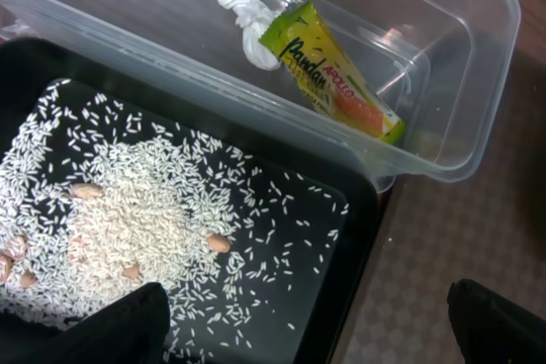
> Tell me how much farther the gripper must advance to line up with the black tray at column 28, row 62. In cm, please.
~15.9 cm.
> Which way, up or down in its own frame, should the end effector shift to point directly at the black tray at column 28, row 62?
Up.
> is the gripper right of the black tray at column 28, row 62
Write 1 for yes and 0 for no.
1
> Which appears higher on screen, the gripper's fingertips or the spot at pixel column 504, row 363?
The gripper's fingertips.
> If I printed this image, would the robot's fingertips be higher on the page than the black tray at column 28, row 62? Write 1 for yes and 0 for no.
0.
